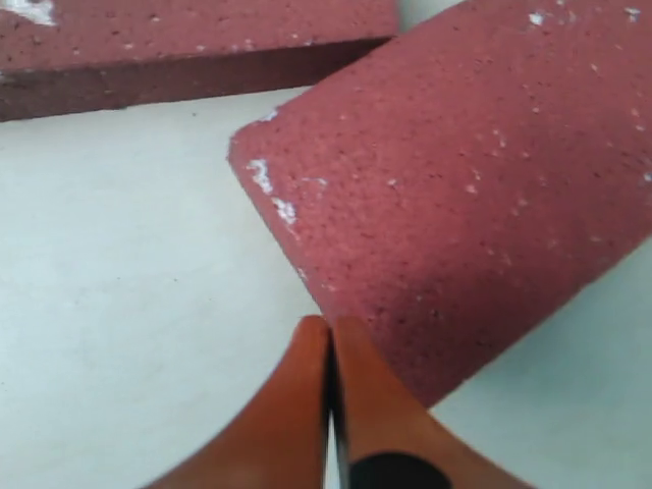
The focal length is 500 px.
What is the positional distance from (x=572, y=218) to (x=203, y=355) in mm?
155

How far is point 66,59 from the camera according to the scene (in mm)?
158

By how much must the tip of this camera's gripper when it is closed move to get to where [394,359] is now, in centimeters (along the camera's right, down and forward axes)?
(2.2, 1.4, 4.9)

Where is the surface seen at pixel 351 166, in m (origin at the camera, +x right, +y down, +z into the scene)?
(0.009, -0.019, 0.171)

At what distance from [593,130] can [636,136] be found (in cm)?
2.0

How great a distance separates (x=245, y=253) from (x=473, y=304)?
9.7cm

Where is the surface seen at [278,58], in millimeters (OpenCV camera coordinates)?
(-17, -59, 183)

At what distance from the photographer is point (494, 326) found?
177mm

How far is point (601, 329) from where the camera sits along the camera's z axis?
9.81 inches

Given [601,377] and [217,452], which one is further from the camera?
[601,377]

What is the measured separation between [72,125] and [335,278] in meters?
0.126

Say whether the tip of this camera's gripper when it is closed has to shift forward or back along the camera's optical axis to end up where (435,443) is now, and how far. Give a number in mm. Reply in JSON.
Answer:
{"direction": "back", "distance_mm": 52}

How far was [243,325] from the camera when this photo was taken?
8.43 inches

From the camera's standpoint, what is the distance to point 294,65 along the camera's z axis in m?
0.193

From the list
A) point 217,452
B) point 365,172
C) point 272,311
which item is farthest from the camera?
point 272,311

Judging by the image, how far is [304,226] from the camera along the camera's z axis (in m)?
0.166

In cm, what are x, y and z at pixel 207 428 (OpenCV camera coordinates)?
(-4.8, 8.5, 20.8)

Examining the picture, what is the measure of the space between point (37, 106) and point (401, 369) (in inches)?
6.37

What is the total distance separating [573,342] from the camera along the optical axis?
0.246m

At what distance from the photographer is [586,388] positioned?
245mm

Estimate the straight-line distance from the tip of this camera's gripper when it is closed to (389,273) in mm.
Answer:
57

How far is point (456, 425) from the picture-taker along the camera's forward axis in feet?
0.758

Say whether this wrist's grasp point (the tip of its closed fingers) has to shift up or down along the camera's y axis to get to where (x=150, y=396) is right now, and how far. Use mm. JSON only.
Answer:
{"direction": "down", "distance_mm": 39}

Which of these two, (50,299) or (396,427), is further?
(50,299)

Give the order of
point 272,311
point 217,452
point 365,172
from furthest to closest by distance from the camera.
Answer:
point 272,311
point 365,172
point 217,452

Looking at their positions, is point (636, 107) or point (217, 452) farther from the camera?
point (636, 107)

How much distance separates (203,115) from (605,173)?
0.163 m
